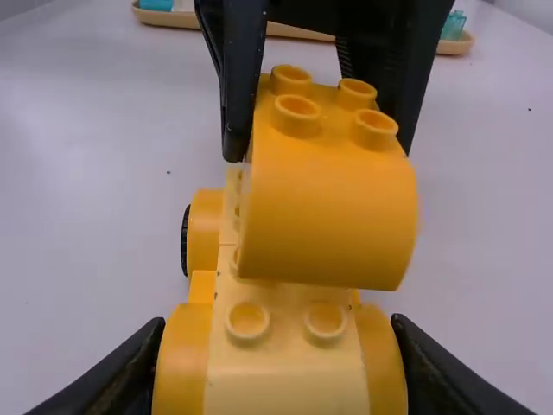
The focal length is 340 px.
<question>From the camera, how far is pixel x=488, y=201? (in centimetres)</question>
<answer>17.6 centimetres</answer>
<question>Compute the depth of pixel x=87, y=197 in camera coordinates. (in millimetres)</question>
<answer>154 millimetres</answer>
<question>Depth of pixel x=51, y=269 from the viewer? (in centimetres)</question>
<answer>12.4 centimetres</answer>
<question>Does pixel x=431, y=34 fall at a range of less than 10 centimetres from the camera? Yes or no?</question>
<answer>yes</answer>
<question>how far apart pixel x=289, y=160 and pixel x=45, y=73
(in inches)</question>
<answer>10.8 inches</answer>
